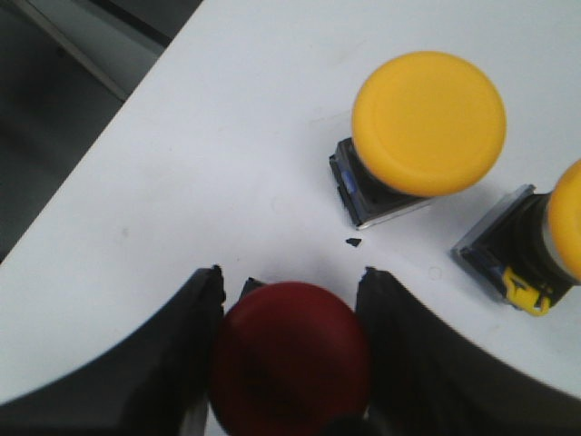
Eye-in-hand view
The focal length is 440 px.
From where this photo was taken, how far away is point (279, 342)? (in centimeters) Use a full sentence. The camera is separated from point (279, 342) by 9.9 centimeters.
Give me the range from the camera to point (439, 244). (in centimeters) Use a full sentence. Looking through the camera, point (439, 244) is about 18.0 centimeters away.
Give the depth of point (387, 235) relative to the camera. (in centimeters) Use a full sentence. The distance from the camera to point (387, 235) is 18.1 centimeters.
